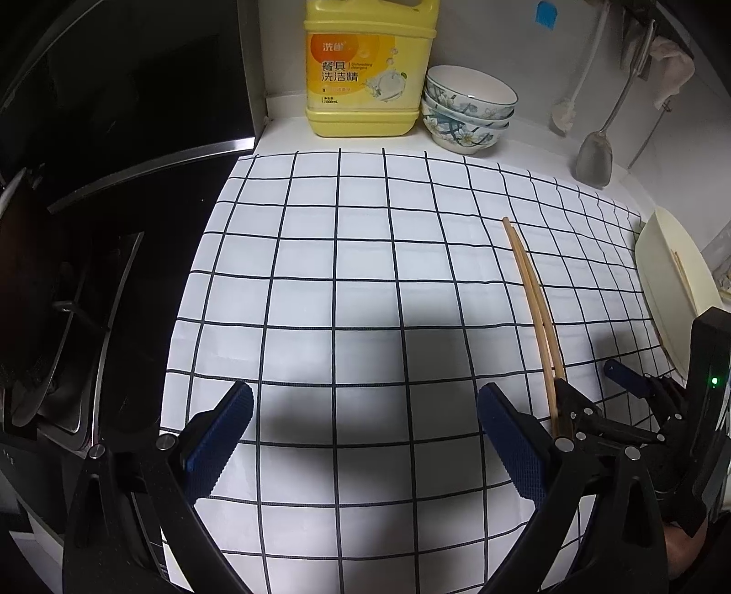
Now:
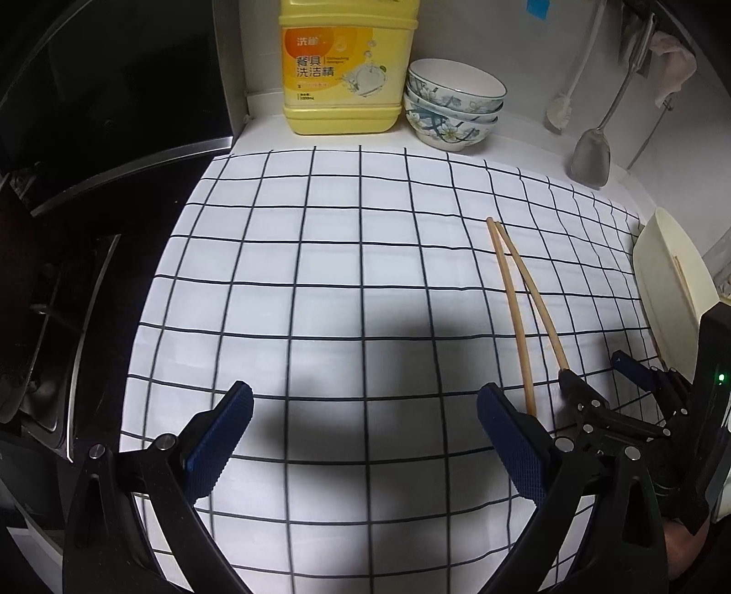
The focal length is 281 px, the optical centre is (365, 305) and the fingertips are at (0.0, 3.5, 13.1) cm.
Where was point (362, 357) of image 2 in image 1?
[402, 345]
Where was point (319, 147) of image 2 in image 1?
[344, 149]
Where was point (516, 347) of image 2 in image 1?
[535, 335]
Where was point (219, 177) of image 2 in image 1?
[247, 176]
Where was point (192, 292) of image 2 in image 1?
[231, 287]
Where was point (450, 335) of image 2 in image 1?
[477, 324]
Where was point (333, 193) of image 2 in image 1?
[362, 193]
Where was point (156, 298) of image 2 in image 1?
[194, 293]
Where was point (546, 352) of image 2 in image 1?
[561, 340]
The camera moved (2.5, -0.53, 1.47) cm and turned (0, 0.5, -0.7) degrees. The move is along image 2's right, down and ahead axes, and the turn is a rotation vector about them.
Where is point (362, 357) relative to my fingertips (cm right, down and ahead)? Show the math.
Match in image 1: (402, 345)
Lens distortion: small
With the camera's turn undone = (402, 345) rotated by (0, -0.5, 0.7) degrees = (399, 345)
Disparity in x = 399 − 362 = 37 px
Pixels from centre = 399 − 365 = 34 px
Depth = (focal length × move right − pixels from centre × move ahead) ÷ disparity = (281 × 2.5 − 34 × 1.47) ÷ 37 = (702.5 − 49.98) ÷ 37 = 652.52 ÷ 37 = 17.6 cm
Right of the camera = (x − centre x) × depth ÷ focal length = (362 − 365) × 17.6 ÷ 281 = -0.2 cm
Down from the camera = (y − centre y) × depth ÷ focal length = (357 − 305) × 17.6 ÷ 281 = 3.3 cm
From the fingertips = (right, down, depth) − fingertips = (-0.2, 3.3, 17.6) − (0.0, 3.5, 13.1) = (-0.2, -0.2, 4.5) cm
Would closing now pinch that exact spot? no
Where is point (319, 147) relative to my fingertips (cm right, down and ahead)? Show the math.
Match in image 1: (344, 149)
Lens distortion: too large to triangulate
Depth by eye ≈ 25.5 cm
Right of the camera ≈ -4.8 cm
Down from the camera ≈ -16.3 cm
From the fingertips = (right, down, depth) − fingertips = (-4.8, -16.3, 25.5) − (0.0, 3.5, 13.1) = (-4.8, -19.8, 12.4) cm
Would closing now pinch that exact spot? no
